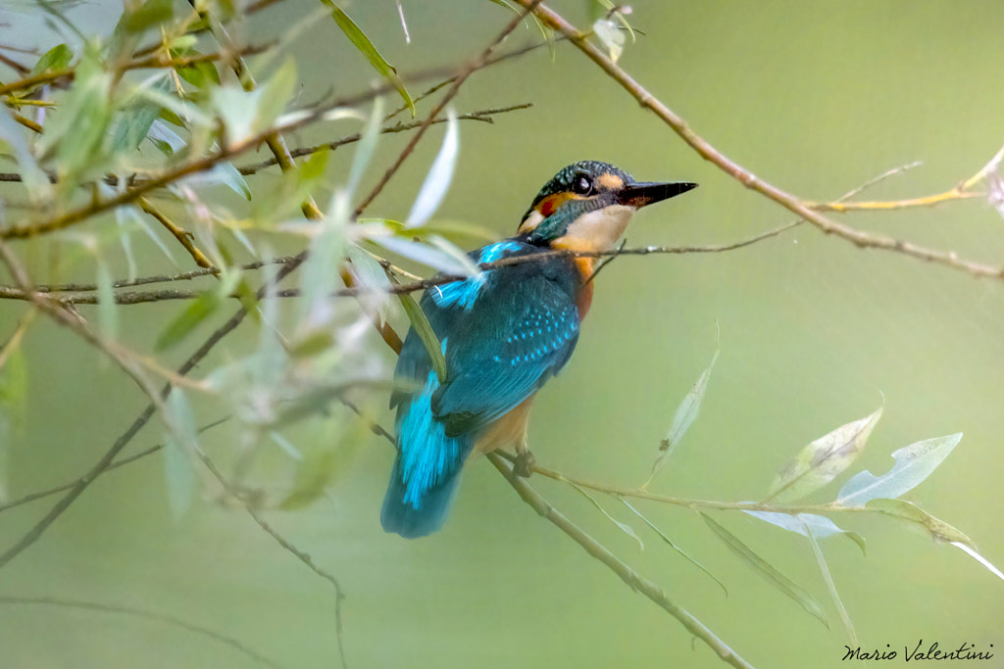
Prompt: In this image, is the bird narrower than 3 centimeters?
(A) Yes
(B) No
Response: B

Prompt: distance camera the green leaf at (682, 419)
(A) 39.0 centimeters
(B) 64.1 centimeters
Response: A

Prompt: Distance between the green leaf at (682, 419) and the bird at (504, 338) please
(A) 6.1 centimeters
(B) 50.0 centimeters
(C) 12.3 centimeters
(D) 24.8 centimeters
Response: A

